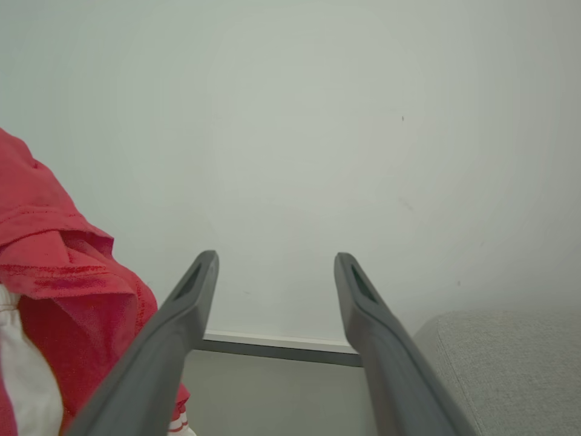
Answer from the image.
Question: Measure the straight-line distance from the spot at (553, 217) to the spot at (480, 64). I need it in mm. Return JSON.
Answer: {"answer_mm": 318}

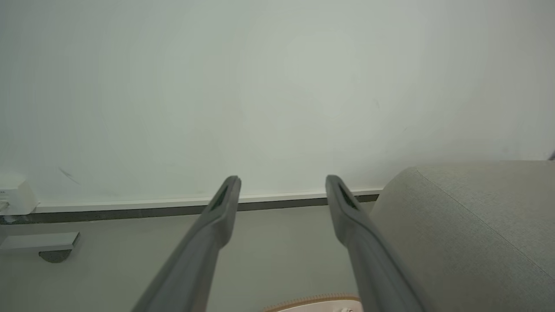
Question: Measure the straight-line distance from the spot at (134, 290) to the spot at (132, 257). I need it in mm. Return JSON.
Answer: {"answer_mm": 103}

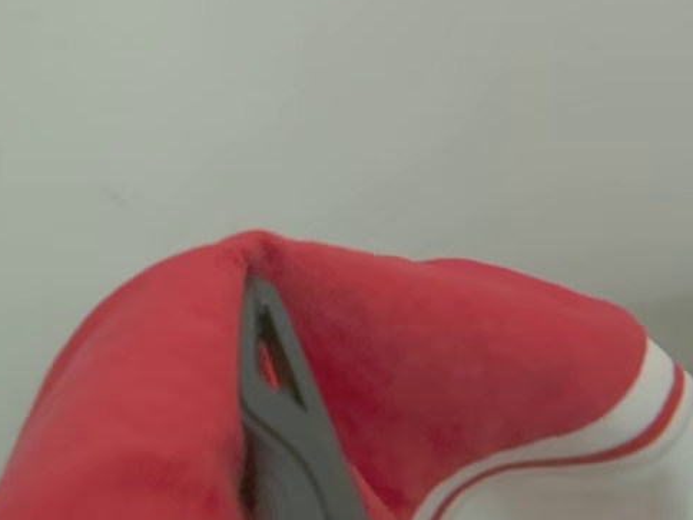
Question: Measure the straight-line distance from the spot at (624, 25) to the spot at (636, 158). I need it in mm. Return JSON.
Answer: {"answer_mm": 153}

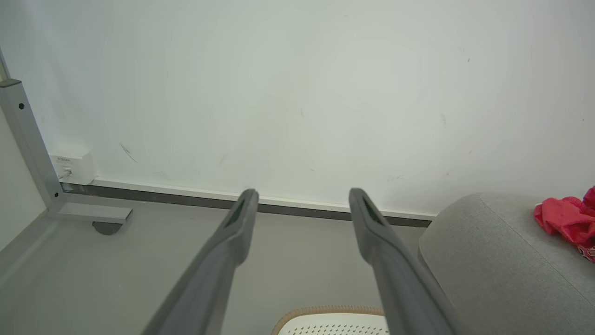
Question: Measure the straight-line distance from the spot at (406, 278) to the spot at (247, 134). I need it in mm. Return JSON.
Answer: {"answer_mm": 621}

